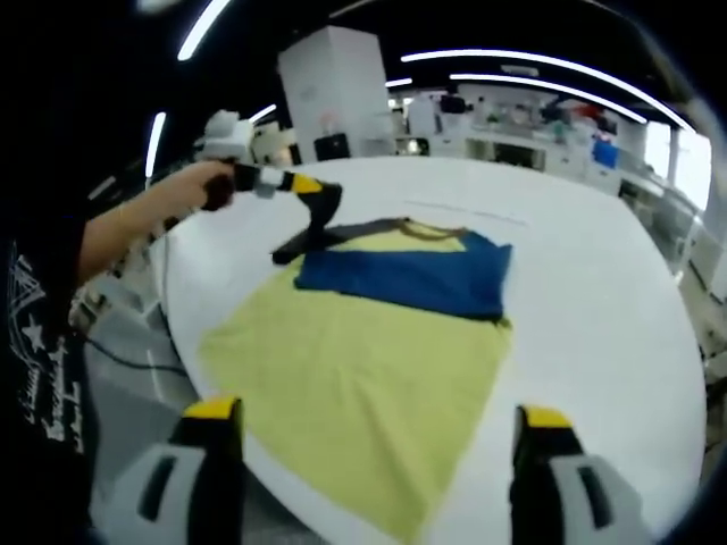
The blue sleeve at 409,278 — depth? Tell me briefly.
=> Roughly 32.5 cm from the viewpoint.
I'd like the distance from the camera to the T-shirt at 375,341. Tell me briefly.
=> It's 26.0 cm away.
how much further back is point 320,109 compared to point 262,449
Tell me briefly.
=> My estimate is 196.5 cm.
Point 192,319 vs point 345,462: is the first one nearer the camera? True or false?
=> False
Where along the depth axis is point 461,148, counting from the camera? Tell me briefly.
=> 187.6 cm from the camera.
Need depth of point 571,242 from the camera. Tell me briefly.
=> About 34.2 cm from the camera.
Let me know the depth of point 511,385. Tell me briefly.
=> The camera is 19.0 cm from point 511,385.
